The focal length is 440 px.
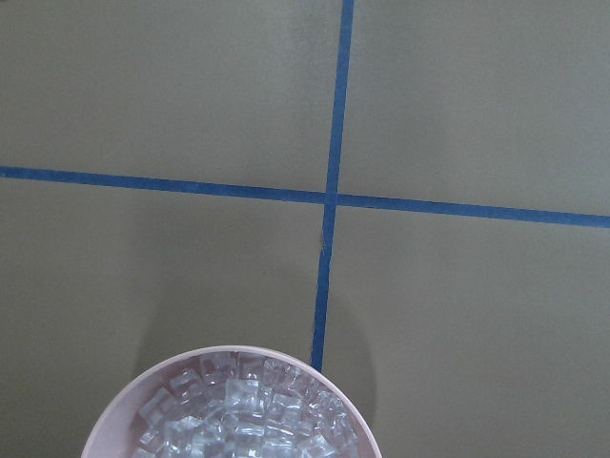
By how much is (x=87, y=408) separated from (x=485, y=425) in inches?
13.36

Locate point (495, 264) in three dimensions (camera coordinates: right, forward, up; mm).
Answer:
(162, 378, -32)

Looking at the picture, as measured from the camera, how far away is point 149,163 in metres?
0.39

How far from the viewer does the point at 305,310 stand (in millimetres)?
378

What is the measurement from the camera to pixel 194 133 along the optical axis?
0.39 m

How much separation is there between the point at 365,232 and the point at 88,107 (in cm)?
26.9

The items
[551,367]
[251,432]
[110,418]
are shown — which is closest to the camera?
[110,418]

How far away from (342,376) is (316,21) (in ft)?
1.02

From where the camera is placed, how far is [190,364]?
0.33 m

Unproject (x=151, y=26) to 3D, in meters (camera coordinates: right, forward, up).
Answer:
(-0.139, 0.394, 0.180)

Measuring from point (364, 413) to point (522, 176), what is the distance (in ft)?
0.80

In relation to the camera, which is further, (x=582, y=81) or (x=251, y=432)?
(x=582, y=81)

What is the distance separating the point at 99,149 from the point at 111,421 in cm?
22.6

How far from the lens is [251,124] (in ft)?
1.27

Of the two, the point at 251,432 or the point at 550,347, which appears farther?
the point at 550,347

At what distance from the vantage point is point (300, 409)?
12.61 inches

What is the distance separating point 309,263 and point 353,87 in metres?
0.16

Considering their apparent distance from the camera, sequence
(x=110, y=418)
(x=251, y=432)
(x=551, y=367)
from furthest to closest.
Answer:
(x=551, y=367), (x=251, y=432), (x=110, y=418)

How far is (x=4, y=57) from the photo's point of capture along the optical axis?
15.52 inches

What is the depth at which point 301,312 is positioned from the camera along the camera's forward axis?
0.38 meters

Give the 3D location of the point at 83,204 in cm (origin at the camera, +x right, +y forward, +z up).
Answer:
(-19.5, 38.6, 2.0)

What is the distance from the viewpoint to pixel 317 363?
0.38 meters

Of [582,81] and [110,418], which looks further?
[582,81]
